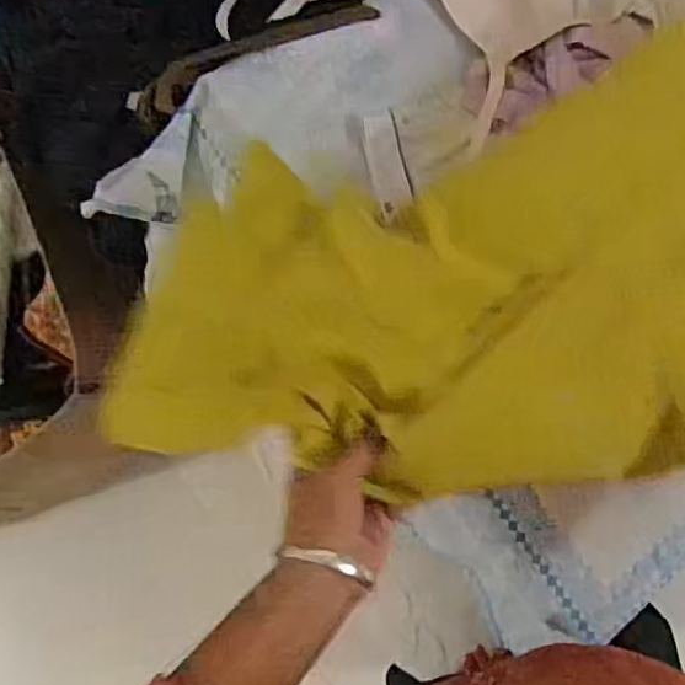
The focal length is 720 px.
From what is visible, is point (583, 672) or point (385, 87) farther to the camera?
point (385, 87)

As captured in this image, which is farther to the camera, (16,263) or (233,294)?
(16,263)

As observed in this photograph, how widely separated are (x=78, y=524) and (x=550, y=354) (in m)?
1.445

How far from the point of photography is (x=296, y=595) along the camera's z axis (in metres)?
0.396

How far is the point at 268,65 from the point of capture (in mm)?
640

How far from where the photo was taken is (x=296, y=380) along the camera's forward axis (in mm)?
471

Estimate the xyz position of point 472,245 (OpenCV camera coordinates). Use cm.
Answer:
(8.7, -6.4, 46.5)

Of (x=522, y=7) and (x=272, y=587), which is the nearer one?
(x=272, y=587)

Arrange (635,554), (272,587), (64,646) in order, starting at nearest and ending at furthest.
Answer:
1. (272,587)
2. (635,554)
3. (64,646)

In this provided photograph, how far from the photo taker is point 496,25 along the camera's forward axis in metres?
0.647

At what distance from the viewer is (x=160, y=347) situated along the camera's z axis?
489 millimetres

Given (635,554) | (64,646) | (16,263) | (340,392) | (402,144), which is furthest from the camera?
(64,646)

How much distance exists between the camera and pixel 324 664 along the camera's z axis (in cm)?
108.5

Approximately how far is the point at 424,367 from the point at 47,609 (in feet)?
4.978

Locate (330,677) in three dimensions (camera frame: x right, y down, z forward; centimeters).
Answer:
(-1.3, 50.1, 108.9)

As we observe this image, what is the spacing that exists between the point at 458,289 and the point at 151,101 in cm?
34.6

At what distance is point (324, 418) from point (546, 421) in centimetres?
13.8

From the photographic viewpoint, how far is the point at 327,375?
18.37 inches

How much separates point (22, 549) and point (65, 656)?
28.1cm

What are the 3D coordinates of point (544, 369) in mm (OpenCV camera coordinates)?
(127, 17, 438)

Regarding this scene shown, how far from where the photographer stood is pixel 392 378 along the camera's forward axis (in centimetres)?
45.5

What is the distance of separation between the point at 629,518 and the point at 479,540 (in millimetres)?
119

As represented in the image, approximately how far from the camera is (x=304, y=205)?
0.500m
